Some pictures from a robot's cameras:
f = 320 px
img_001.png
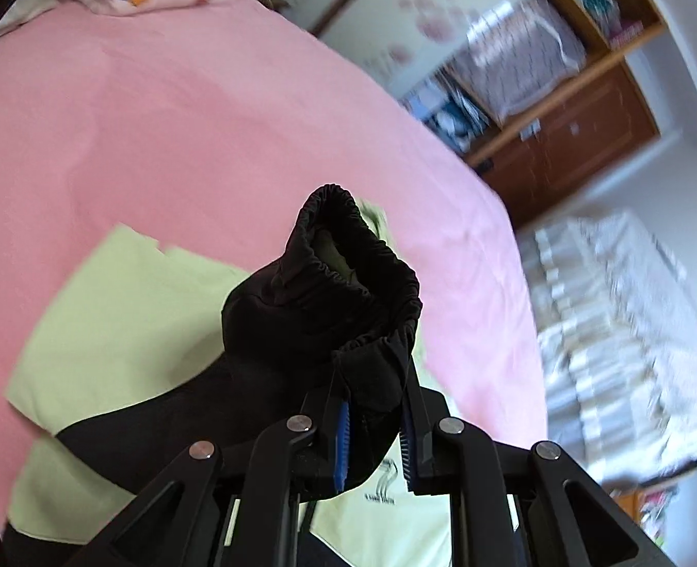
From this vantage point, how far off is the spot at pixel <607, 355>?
0.987 m
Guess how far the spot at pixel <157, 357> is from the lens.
0.256 m
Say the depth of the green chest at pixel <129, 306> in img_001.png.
0.256 m
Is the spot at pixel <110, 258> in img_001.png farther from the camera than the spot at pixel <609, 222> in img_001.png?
Nope
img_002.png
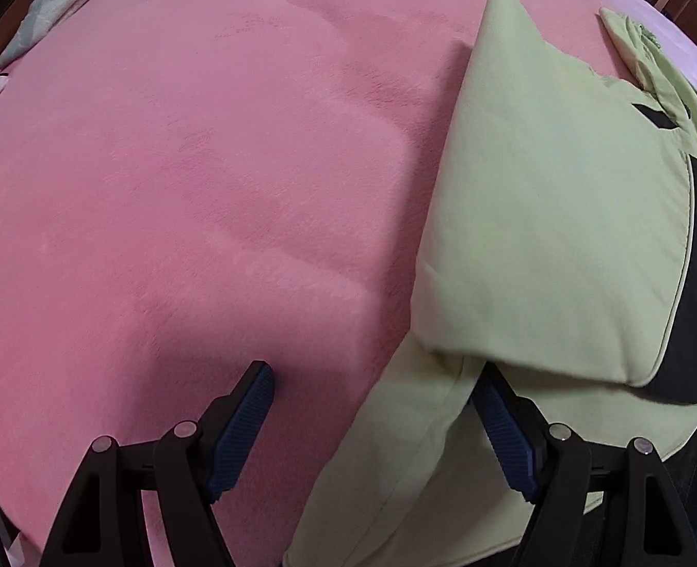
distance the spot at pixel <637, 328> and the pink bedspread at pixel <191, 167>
0.223 m
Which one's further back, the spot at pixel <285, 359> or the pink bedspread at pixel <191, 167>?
The pink bedspread at pixel <191, 167>
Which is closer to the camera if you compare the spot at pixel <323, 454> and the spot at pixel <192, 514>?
The spot at pixel <192, 514>
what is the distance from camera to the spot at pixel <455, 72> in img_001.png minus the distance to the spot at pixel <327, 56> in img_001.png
0.519 m
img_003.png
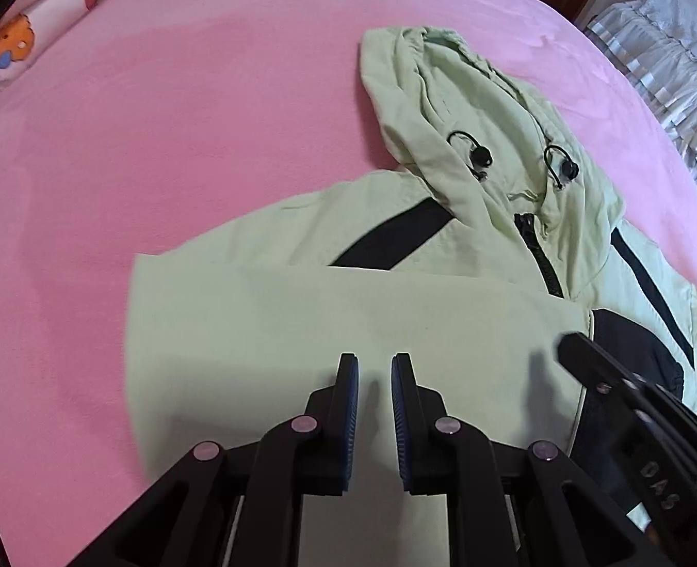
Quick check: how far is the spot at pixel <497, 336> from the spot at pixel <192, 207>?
0.228 m
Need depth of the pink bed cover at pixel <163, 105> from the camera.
0.255 m
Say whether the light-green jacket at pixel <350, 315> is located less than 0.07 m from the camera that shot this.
Nope
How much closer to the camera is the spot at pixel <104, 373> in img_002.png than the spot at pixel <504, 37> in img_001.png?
1.193 m
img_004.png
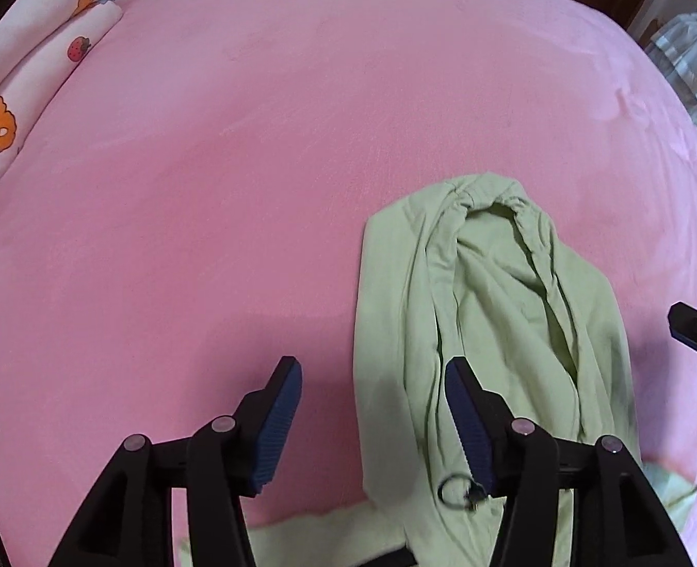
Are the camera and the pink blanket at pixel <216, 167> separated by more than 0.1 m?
Yep
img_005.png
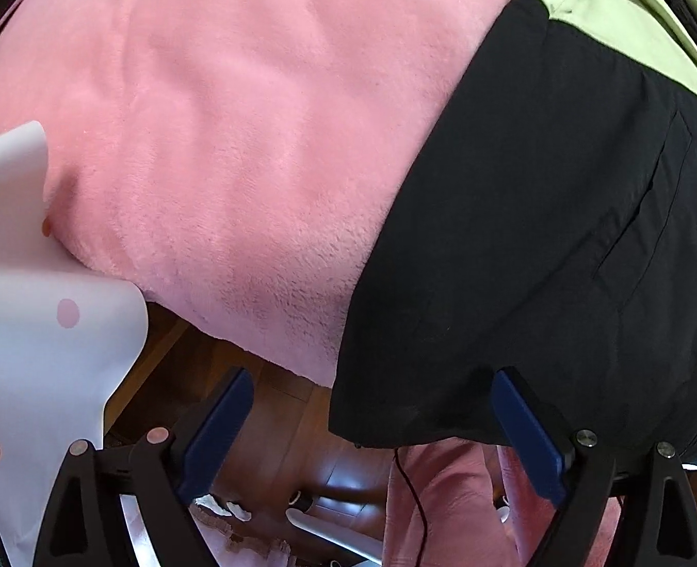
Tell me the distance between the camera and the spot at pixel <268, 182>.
0.127 m
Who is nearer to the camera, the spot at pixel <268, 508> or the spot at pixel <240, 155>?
The spot at pixel <240, 155>
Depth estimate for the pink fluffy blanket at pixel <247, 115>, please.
0.123 m
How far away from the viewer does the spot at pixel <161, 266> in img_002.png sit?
0.123 m
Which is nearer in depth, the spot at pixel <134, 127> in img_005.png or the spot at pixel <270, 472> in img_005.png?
The spot at pixel <134, 127> in img_005.png
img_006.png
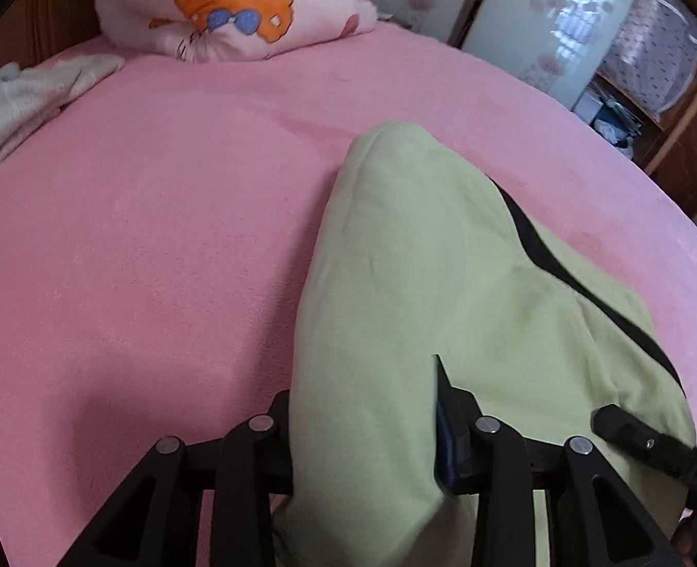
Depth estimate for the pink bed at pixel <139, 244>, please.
0.166 m
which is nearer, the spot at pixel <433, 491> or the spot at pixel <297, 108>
The spot at pixel <433, 491>
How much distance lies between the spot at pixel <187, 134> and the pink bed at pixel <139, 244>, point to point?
0.130 m
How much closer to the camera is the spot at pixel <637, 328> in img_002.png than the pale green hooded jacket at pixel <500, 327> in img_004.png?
0.106 m
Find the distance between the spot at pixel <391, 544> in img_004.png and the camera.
0.165 m
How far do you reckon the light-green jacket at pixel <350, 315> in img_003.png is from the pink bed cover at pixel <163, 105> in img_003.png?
0.294 m
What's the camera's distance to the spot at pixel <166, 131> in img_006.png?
0.235 m
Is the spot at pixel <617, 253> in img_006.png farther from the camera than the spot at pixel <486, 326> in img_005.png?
Yep
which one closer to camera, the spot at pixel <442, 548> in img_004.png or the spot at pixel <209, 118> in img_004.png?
The spot at pixel <442, 548> in img_004.png
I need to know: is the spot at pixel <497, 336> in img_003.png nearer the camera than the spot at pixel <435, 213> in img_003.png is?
Yep
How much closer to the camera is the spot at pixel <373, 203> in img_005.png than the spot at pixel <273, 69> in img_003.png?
0.161 m
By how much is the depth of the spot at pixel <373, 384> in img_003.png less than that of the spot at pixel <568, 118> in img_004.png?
0.145 m
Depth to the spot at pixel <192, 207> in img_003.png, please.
0.213 m
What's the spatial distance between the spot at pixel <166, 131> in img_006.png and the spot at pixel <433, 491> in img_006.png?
0.317 m
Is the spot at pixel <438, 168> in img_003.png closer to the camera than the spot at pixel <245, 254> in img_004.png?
Yep
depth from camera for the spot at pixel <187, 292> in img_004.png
0.252 m
